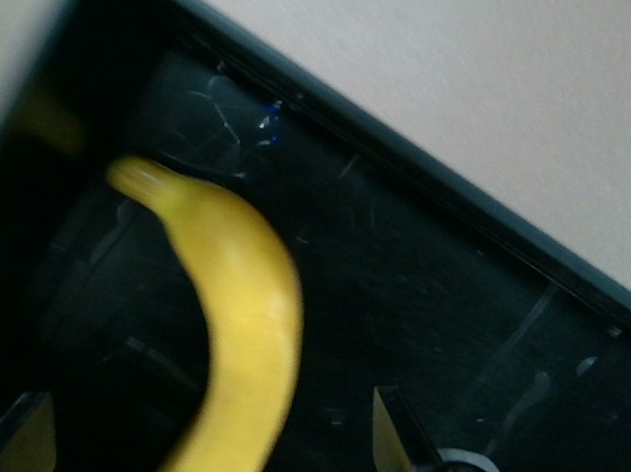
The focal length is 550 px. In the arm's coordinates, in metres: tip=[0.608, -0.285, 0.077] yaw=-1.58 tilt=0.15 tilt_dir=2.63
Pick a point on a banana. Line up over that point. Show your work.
Banana: pixel (239, 266)
Where the gripper would land: (233, 327)
Gap right in the image ~ 0.003 m
Gap up in the image ~ 0.024 m
Image right, in the arm's axes = (cos(yaw), sin(yaw)) = (cos(-1.58), sin(-1.58)) = (-0.009, -1.000)
Image up, in the arm's axes = (-sin(yaw), cos(yaw)) = (1.000, -0.009)
Move = gap right * image right + gap up * image up = 0.003 * (-0.009, -1.000) + 0.024 * (1.000, -0.009) = (0.024, -0.003) m
New position = tip + move = (0.608, -0.285) + (0.024, -0.003) = (0.632, -0.288) m
Length of the move = sqrt(0.024**2 + (-0.003)**2) = 0.024 m
Lined up before the move (within 0.02 m)? 0.024 >= 0.02, so no
